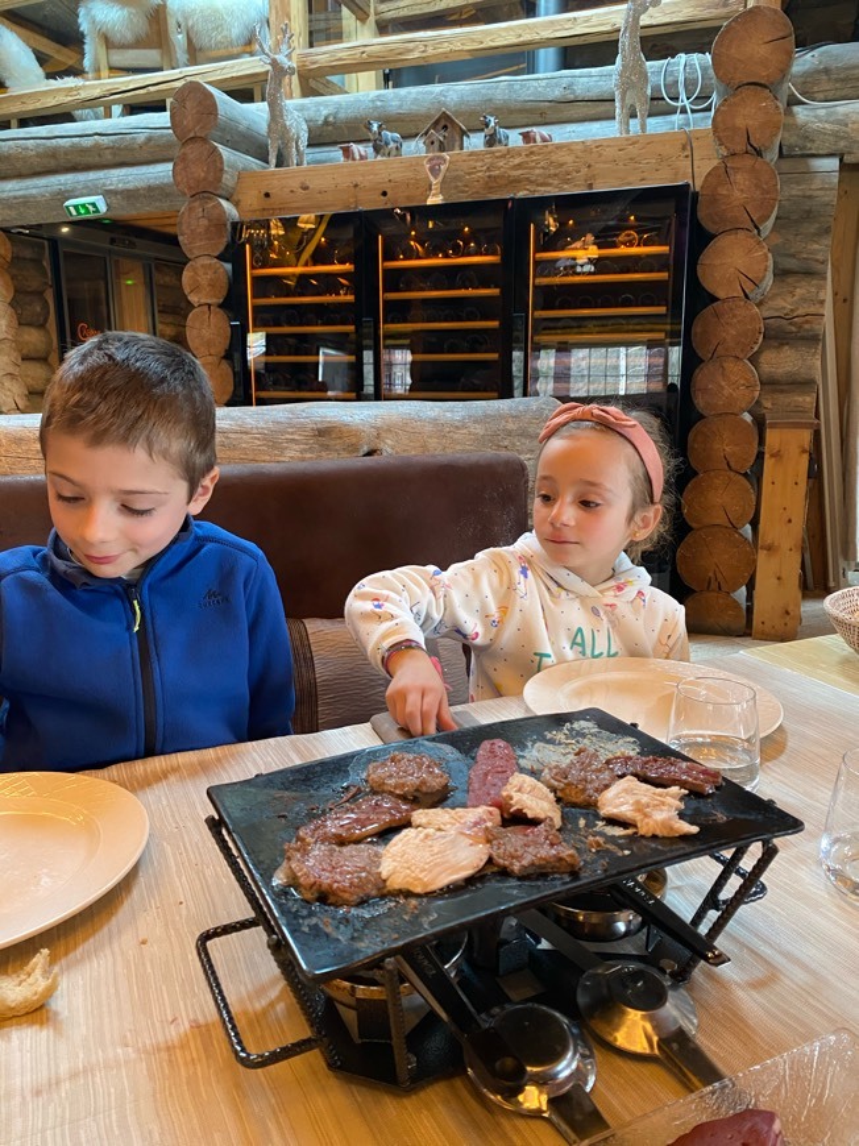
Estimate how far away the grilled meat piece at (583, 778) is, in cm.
82.7
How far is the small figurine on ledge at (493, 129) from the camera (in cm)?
485.2
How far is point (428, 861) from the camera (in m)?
0.679
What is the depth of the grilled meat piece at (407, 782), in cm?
82.6
